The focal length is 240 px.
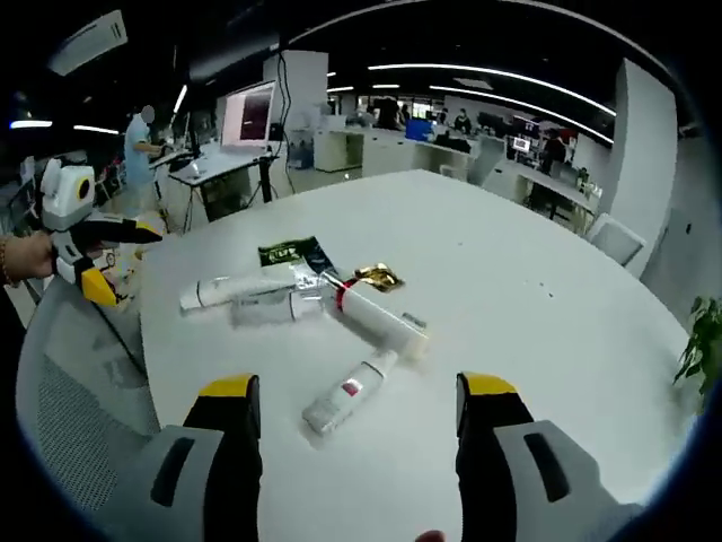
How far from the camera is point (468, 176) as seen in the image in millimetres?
1834

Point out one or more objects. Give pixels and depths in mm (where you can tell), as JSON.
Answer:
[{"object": "small bottle", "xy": [346, 394], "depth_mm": 197}, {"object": "red-banded bottle", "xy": [378, 316], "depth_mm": 273}, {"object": "mesh chair", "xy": [68, 394]}]

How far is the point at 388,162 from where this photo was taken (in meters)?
2.61

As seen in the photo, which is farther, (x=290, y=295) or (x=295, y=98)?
(x=295, y=98)

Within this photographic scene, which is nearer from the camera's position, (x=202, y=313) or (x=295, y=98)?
(x=202, y=313)

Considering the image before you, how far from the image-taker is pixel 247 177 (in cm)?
183.7

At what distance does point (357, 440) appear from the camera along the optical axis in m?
0.18

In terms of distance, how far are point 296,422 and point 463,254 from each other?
0.42m

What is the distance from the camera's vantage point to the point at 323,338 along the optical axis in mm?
284

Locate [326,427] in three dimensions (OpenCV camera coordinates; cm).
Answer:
(-2.7, 13.6, 17.6)

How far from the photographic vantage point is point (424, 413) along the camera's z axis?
0.680ft

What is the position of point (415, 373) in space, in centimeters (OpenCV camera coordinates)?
(6.6, 11.5, 24.8)

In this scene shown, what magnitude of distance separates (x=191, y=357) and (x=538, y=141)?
5.39 metres

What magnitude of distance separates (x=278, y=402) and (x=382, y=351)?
125mm

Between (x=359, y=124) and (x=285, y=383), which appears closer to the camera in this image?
(x=285, y=383)

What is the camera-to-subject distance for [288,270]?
0.37 m

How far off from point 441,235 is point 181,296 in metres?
0.52

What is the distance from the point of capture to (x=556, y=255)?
486 millimetres
